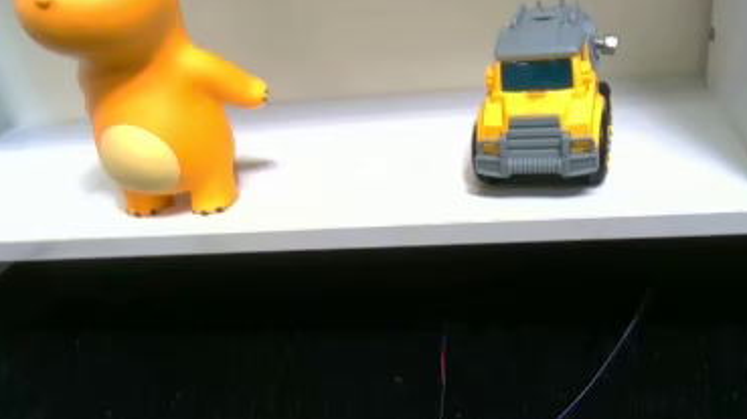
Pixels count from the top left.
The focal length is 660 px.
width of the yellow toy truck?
57 mm

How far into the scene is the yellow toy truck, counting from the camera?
285 mm

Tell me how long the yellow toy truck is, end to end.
80 mm

